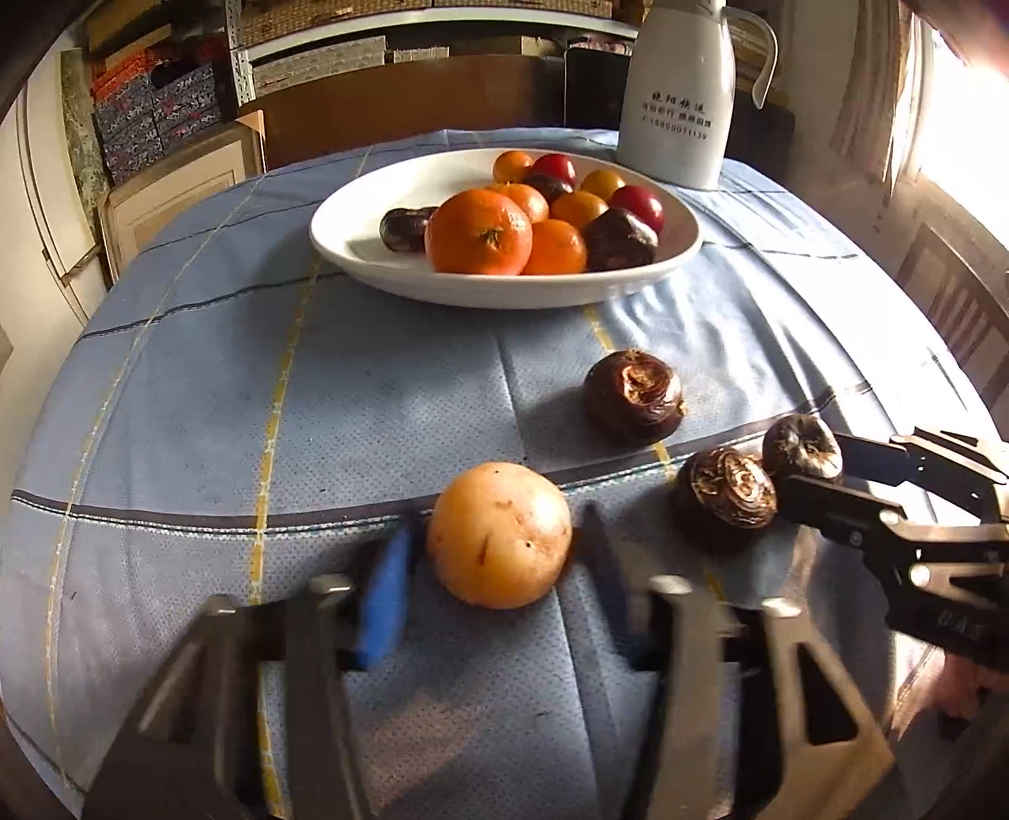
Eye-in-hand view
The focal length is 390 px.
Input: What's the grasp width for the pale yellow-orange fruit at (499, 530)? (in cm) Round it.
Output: 4
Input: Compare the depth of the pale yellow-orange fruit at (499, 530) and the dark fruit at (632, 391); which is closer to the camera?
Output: pale yellow-orange fruit
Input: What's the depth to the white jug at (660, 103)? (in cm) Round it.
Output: 30
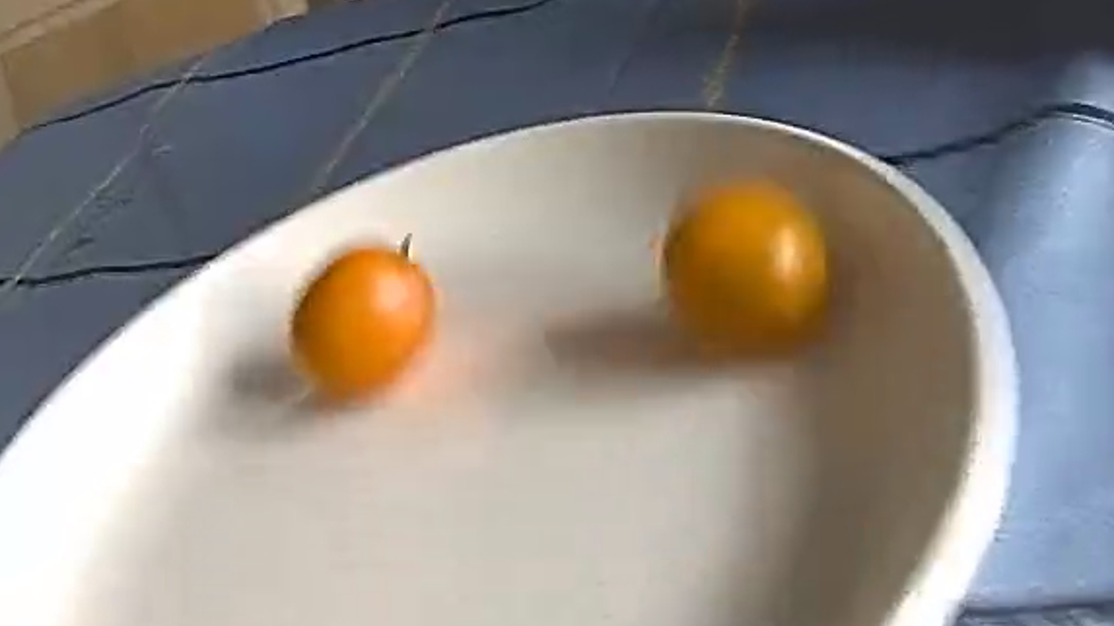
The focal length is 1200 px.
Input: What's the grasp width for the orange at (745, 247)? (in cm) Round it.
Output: 4
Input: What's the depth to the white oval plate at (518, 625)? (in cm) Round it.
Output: 25
